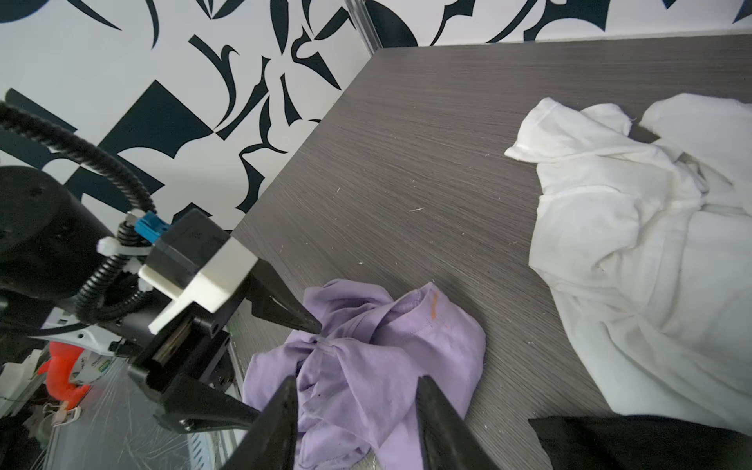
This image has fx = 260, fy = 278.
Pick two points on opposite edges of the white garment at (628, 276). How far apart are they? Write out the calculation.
True span ≈ 27.6 cm
Edge pixels: (628, 117), (628, 414)
Apparent span = 414 - 117 = 297 px
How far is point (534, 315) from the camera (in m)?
0.26
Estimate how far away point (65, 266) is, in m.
0.16
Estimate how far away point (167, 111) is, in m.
0.57
